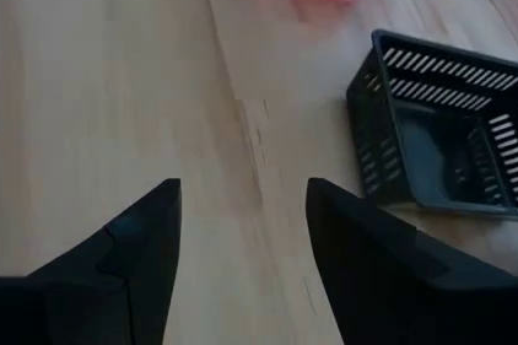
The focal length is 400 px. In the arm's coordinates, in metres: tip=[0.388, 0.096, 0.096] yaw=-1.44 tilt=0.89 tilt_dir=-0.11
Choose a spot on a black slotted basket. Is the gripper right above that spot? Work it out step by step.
Black slotted basket: pixel (471, 147)
Where the gripper would land: (162, 261)
Error right in the image ~ 0.231 m
Error up in the image ~ 0.094 m
Image right, in the arm's axes = (cos(yaw), sin(yaw)) = (cos(-1.44), sin(-1.44)) = (0.130, -0.991)
Image up, in the arm's axes = (-sin(yaw), cos(yaw)) = (0.991, 0.130)
Move = error right * image right + error up * image up = 0.231 * (0.130, -0.991) + 0.094 * (0.991, 0.130) = (0.123, -0.217) m
Target = tip + move = (0.388, 0.096) + (0.123, -0.217) = (0.511, -0.121) m
Length of the move = sqrt(0.123**2 + (-0.217)**2) = 0.249 m
Lined up (within 0.02 m)? 0.249 >= 0.02, so no
